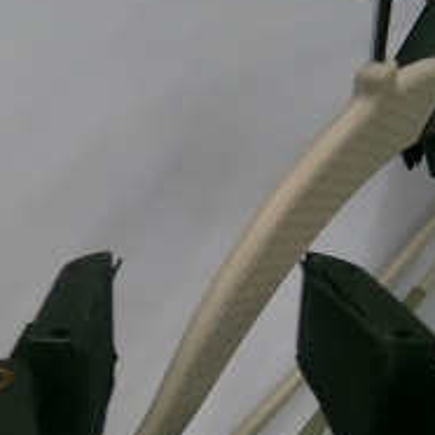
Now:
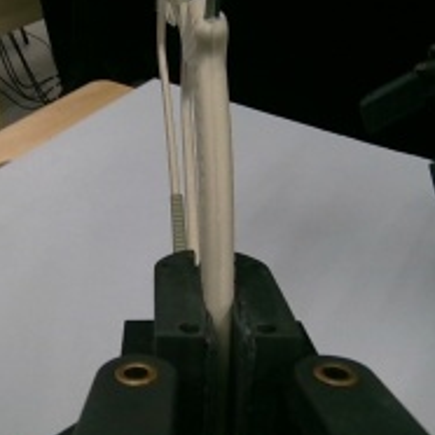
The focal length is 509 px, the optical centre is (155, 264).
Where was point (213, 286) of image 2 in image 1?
moved
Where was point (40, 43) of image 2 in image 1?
out of view
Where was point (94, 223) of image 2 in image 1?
out of view
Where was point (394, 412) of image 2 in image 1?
on the gripper
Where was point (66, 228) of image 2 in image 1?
out of view
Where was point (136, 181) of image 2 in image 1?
out of view
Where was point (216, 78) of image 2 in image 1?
moved
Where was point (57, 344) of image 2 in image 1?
out of view
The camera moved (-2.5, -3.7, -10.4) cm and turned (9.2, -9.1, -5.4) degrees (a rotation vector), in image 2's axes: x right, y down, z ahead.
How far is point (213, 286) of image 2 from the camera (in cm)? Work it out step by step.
Same point in image 1: it moved, so can't triangulate
Depth by eye ≈ 8.8 cm
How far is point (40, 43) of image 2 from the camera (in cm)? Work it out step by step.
Same point in image 1: out of view, so can't triangulate
Depth by eye ≈ 201.9 cm
